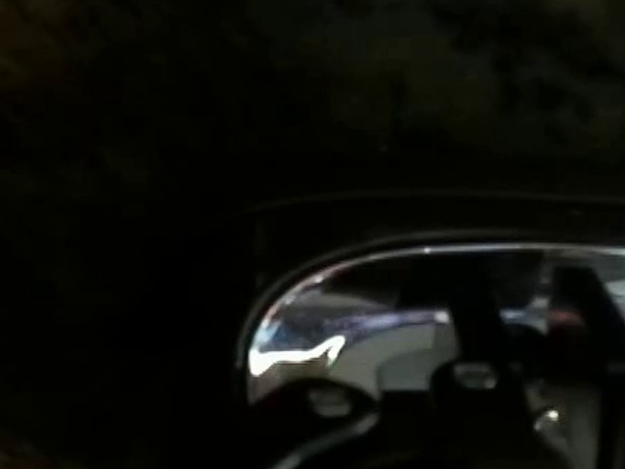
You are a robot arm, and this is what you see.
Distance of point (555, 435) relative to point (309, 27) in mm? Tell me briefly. From point (309, 27) to point (555, 435) it is 86 mm.
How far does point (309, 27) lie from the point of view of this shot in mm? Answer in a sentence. From where the picture was taken, point (309, 27) is about 191 mm away.
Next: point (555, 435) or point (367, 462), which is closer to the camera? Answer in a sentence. Comparing how far point (555, 435) and point (367, 462) are from the camera, the nearer is point (367, 462).
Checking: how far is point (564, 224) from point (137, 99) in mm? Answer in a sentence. Taking depth into account, point (564, 224) and point (137, 99) are 87 mm apart.
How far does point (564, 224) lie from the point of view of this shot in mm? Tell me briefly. The image puts point (564, 224) at a depth of 187 mm.
